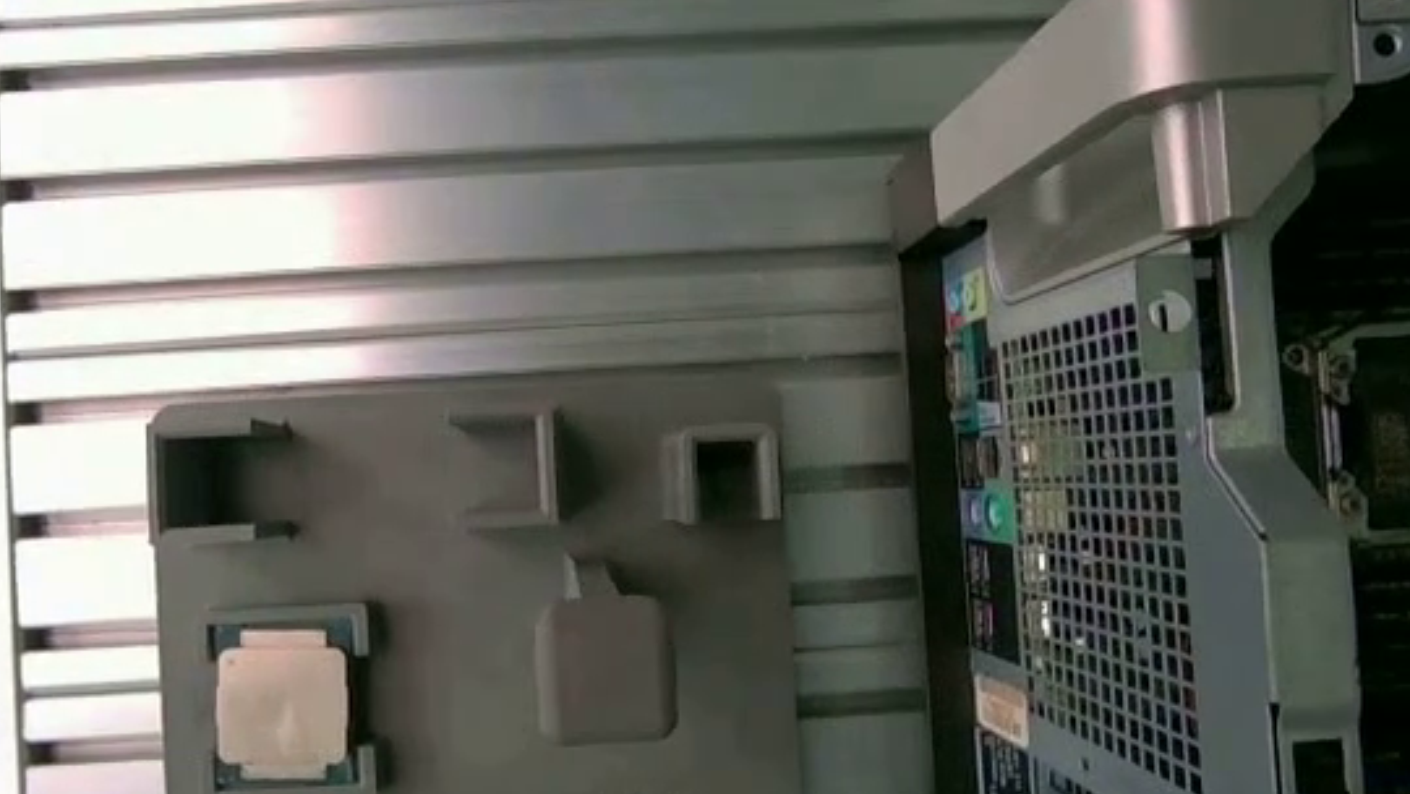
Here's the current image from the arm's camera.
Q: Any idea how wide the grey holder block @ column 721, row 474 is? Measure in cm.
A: Roughly 3.6 cm.
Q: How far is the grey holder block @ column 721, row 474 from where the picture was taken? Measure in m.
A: 0.349 m, roughly.
